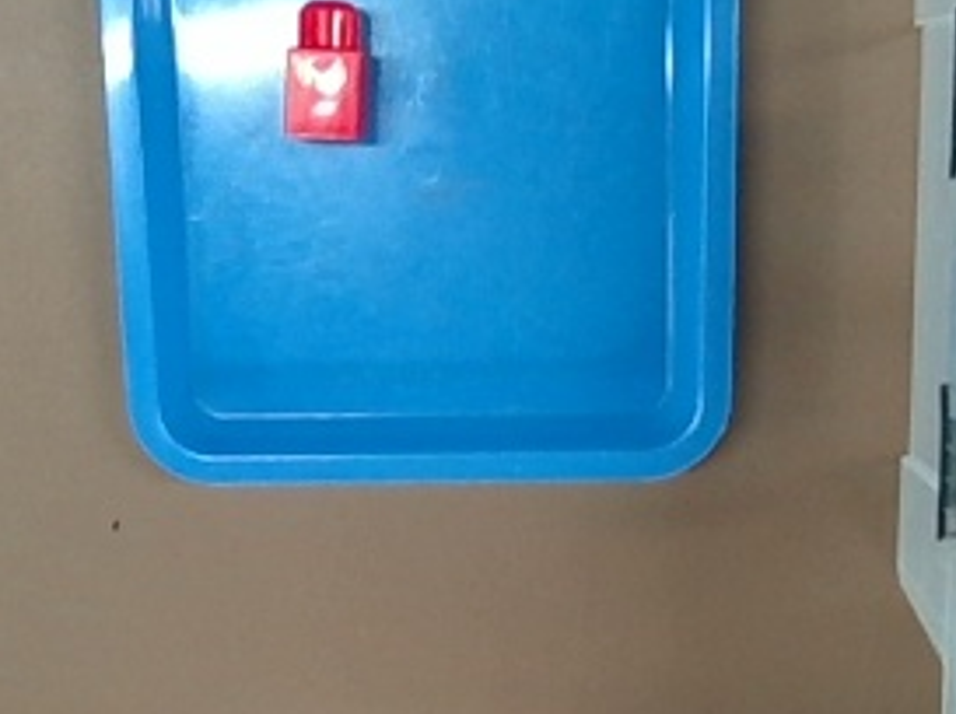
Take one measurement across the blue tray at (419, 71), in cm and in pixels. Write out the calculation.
True size ≈ 26.0 cm
Opposite edges: (109, 75), (732, 68)
Apparent size = √((732 - 109)² + (75 - 68)²) = 623 px
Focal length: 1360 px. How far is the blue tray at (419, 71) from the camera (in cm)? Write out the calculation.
Distance from the camera = focal length × true size / apparent size = 1360 × 26.0 / 623 = 56.8 cm
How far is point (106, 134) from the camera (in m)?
0.598
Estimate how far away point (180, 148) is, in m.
0.596
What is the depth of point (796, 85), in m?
0.585
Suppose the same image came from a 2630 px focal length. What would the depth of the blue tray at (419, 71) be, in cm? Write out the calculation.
Distance from the camera = focal length × true size / apparent size = 2630 × 26.0 / 623 = 109.8 cm
